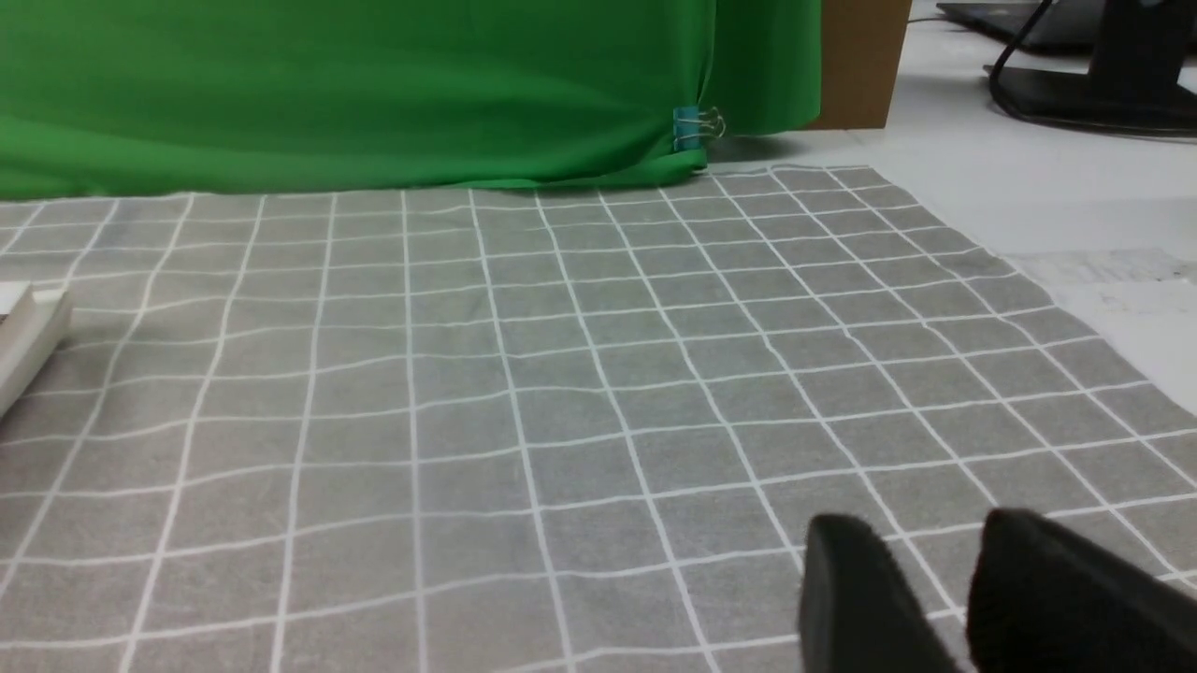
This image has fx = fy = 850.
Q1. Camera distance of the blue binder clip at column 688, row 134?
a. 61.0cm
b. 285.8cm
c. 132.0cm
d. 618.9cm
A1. a.

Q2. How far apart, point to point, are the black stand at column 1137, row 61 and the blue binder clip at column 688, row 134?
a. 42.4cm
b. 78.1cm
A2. a.

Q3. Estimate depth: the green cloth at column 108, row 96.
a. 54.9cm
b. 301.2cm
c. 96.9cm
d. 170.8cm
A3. a.

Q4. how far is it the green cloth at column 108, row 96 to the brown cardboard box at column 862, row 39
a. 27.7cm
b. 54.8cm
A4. b.

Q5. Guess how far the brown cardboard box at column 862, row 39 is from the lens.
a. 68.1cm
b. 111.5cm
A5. a.

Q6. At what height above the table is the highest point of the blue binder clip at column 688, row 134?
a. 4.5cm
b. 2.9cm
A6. a.

